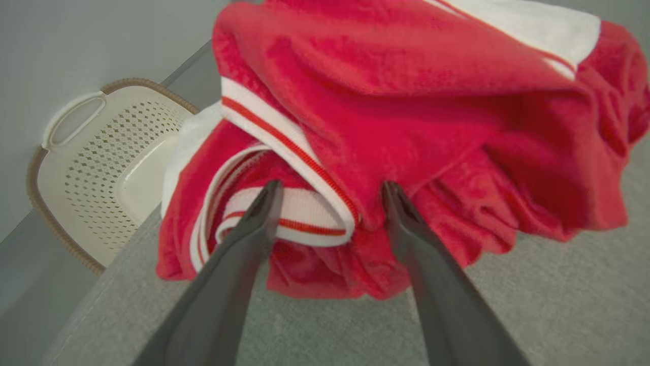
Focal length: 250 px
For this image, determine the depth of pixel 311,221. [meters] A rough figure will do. about 0.10 m
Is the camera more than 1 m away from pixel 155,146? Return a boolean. false
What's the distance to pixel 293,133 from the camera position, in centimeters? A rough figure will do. about 10 cm
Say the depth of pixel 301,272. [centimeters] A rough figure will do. about 11 cm
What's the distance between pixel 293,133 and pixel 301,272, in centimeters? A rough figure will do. about 6 cm
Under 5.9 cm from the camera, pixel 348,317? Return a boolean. false
